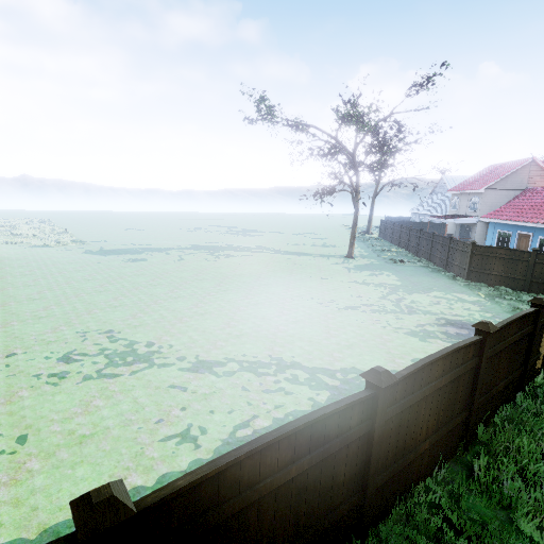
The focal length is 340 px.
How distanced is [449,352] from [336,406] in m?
2.52

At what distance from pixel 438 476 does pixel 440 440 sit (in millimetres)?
624

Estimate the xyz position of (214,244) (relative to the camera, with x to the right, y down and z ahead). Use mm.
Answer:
(-5626, -2592, 32640)

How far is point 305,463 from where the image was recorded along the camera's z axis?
134 inches

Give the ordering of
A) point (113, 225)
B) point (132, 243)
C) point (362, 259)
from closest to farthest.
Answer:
point (362, 259) → point (132, 243) → point (113, 225)

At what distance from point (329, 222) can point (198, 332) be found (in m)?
70.5

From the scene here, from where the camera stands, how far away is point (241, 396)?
7.83 m

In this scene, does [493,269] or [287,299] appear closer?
[287,299]

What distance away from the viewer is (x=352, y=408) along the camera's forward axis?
12.5ft

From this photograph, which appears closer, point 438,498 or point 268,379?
point 438,498

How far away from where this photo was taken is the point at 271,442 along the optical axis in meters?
3.02

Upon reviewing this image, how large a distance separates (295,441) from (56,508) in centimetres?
407

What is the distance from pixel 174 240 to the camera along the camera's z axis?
118ft

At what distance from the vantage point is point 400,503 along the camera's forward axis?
17.0 feet

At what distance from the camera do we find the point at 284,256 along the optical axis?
27.8m

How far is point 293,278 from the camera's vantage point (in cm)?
1988

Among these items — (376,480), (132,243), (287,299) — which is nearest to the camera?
(376,480)

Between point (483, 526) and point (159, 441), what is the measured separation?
17.5ft

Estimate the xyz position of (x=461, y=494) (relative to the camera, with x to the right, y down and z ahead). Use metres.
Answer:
(2.89, 3.41, 5.25)

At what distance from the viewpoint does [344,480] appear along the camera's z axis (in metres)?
4.02

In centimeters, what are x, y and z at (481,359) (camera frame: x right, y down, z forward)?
(363, 153, 599)

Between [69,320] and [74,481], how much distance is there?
311 inches

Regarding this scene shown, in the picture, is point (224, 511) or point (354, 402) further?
point (354, 402)
